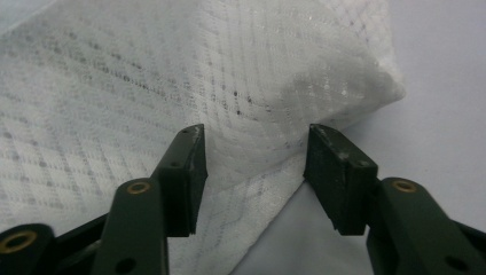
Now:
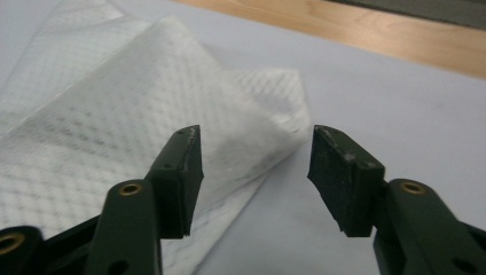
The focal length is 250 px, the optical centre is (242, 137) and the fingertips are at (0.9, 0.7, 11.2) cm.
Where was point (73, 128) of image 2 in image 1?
[88, 52]
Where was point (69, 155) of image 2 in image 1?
[81, 90]
